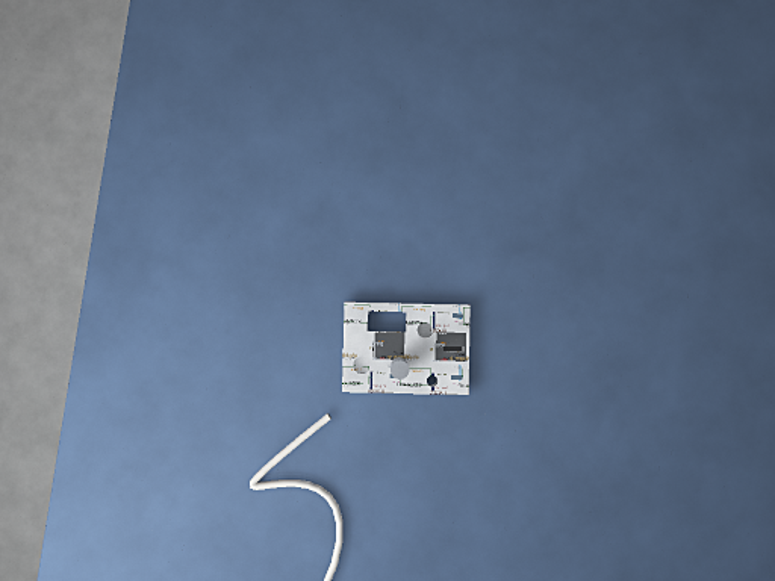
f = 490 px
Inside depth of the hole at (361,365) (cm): 0.5
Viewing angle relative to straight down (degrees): 3
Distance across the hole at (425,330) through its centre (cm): 1.5
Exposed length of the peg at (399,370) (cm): 3.2
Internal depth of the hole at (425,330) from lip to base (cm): 0.9
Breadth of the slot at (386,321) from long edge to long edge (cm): 2.0
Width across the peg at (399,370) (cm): 1.7
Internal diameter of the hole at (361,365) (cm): 1.7
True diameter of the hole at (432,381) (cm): 1.1
